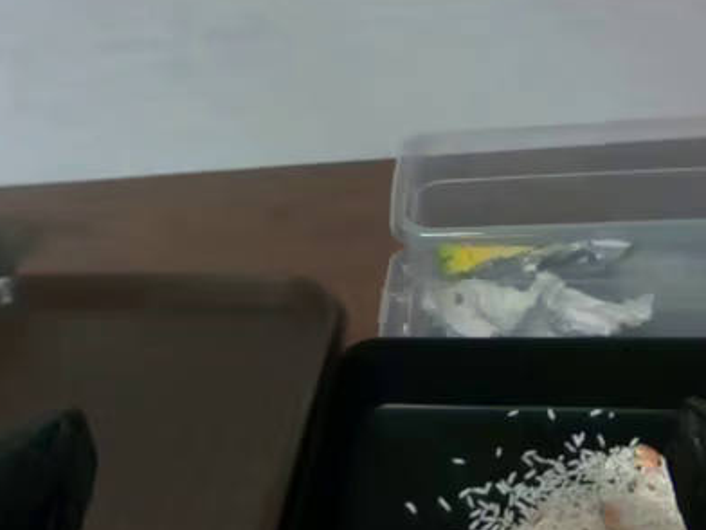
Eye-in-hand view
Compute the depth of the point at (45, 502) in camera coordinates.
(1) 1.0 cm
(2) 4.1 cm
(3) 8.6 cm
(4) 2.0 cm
3
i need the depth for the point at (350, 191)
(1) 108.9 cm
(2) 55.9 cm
2
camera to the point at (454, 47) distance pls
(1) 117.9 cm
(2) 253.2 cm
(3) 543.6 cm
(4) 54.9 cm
4
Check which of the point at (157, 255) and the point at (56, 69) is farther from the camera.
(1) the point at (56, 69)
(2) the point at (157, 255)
1
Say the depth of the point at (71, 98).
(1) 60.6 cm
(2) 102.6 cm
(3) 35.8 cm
1
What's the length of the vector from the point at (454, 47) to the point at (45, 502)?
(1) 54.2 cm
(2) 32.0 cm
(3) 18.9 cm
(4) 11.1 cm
1
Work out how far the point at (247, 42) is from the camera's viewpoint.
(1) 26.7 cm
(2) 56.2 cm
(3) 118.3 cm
2
